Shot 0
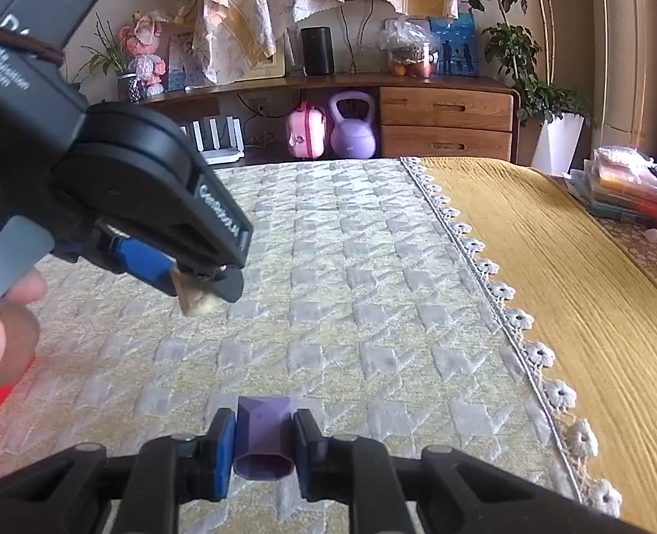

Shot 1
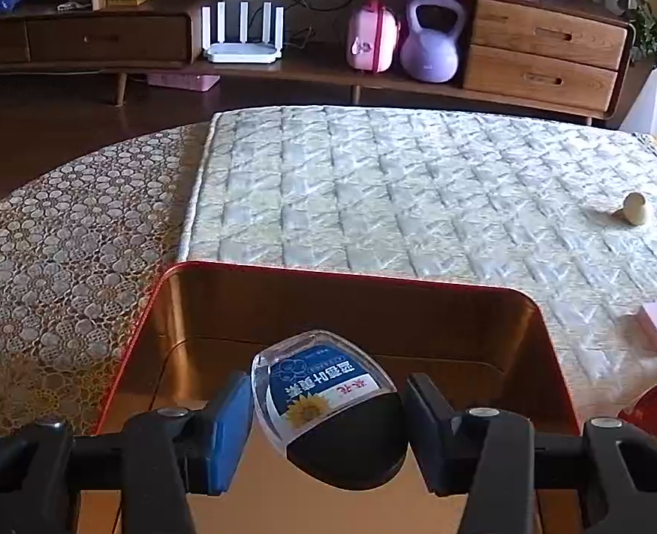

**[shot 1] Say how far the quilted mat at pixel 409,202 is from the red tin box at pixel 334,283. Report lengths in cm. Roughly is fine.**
~20 cm.

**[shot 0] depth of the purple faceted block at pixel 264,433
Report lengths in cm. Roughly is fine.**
~12 cm.

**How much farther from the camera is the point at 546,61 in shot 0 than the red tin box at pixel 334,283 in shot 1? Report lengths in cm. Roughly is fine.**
117 cm.

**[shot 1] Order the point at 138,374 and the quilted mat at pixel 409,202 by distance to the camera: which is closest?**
The point at 138,374.

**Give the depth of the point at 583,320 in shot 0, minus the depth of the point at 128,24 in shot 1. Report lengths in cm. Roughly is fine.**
-128 cm.

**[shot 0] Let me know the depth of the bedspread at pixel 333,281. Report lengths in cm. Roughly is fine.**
~33 cm.

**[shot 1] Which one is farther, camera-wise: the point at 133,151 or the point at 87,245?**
The point at 133,151.

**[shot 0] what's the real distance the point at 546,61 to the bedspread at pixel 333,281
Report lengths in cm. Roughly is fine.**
~165 cm.

